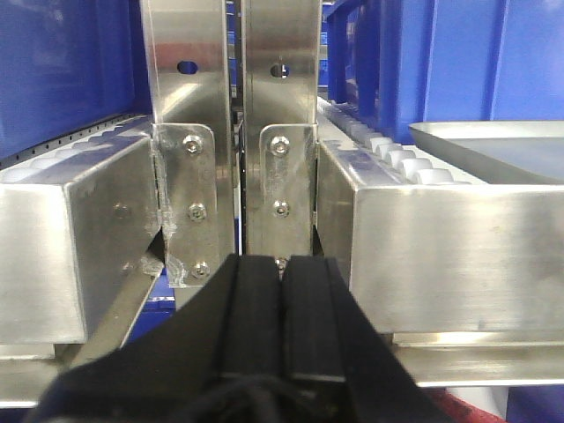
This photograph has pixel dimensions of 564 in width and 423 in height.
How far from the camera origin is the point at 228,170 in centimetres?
30.1

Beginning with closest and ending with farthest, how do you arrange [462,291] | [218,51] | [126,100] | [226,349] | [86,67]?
1. [226,349]
2. [462,291]
3. [218,51]
4. [86,67]
5. [126,100]

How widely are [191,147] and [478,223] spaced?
18.0 centimetres

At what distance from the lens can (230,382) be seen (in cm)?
6.7

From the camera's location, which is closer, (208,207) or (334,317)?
(334,317)

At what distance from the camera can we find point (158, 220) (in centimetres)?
30.3

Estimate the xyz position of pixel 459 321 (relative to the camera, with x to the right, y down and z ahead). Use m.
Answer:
(0.085, 0.058, 0.197)

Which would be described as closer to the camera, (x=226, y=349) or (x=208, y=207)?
(x=226, y=349)

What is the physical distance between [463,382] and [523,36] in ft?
1.139

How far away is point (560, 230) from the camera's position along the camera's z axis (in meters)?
0.182

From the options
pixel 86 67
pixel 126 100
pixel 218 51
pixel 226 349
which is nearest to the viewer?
pixel 226 349

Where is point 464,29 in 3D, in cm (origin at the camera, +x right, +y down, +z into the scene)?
(17.8, -15.0, 40.4)

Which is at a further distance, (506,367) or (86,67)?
(86,67)

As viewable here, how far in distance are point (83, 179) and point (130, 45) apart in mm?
423

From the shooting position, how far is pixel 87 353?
0.674 ft

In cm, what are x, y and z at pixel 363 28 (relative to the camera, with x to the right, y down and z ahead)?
(11.0, -19.8, 52.7)

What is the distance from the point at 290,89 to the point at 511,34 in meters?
0.259

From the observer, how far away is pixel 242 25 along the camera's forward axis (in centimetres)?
24.5

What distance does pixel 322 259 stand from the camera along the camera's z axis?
111 millimetres

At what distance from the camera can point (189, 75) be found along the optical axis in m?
0.275

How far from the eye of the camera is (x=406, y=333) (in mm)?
201

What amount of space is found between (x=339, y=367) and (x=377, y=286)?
0.132m

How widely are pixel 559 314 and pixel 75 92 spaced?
414 mm
